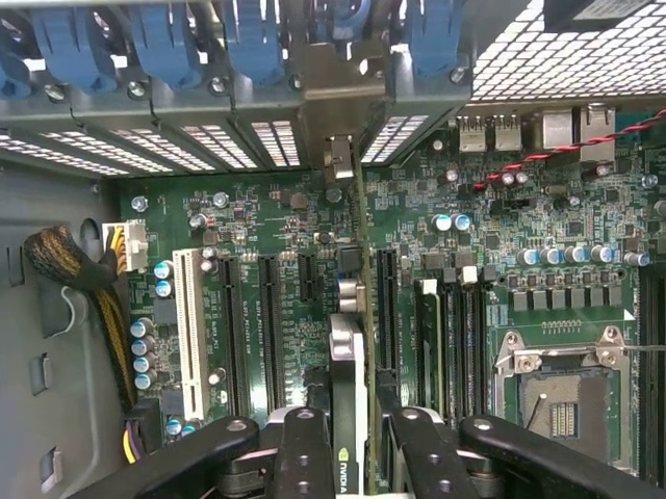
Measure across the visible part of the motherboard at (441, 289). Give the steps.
True size: about 26.6 cm
Edges: (148, 269), (640, 304)
Size in the image = sqrt((640 - 148)^2 + (304 - 269)^2) = 493 px
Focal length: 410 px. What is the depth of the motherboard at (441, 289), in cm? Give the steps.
Distance = focal length * true size / size in the image = 410 * 26.6 / 493 = 22.1 cm
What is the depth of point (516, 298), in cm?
21.7
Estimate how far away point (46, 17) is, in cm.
8.5
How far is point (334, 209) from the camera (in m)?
0.214
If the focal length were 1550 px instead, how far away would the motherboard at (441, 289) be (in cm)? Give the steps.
Distance = focal length * true size / size in the image = 1550 * 26.6 / 493 = 83.6 cm
